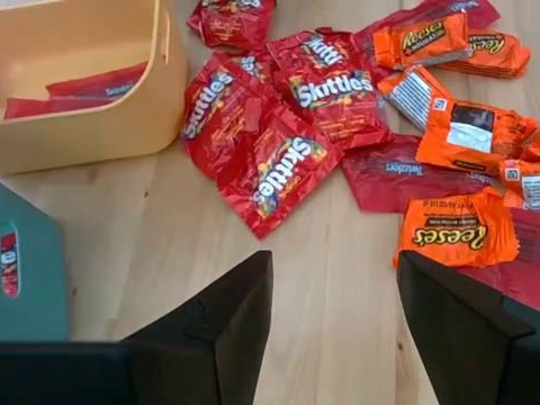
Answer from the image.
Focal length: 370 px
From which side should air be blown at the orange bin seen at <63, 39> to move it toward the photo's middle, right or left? left
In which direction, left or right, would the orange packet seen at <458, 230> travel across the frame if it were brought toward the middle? left
